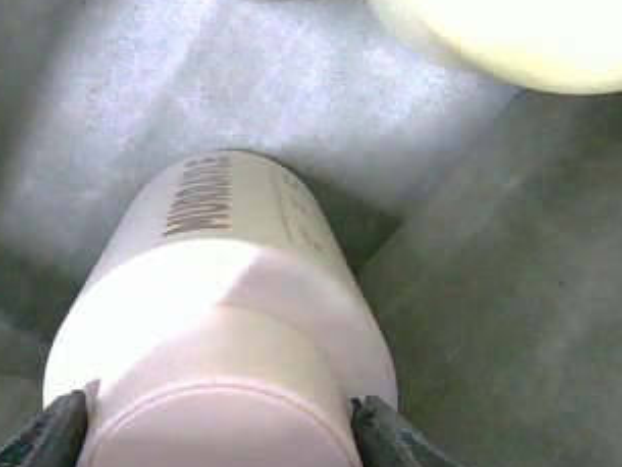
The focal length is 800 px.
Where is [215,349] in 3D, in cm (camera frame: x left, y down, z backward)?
(1.5, 1.8, -12.4)

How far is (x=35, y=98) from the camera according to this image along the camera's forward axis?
25.6 centimetres

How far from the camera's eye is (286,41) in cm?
25.4

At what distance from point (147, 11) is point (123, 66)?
1.8cm

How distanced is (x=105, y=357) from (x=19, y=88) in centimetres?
14.5

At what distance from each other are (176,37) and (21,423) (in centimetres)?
12.7

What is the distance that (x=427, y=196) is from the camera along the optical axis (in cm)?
25.7

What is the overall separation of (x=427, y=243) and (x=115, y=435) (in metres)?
0.139

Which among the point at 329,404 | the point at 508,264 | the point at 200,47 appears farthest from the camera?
the point at 200,47

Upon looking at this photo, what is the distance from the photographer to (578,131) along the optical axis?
0.652 ft

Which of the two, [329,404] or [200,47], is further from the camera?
[200,47]

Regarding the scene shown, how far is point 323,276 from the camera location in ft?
0.489

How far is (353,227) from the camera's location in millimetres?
265

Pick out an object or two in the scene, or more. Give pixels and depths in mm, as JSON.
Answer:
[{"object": "cream bottle", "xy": [202, 282], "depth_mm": 143}]

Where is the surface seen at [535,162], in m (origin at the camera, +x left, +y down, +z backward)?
(-0.056, -0.017, -0.209)

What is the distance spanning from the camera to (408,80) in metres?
0.257

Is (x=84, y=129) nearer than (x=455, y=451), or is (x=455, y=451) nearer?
(x=455, y=451)

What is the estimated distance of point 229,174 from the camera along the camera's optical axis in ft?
0.715
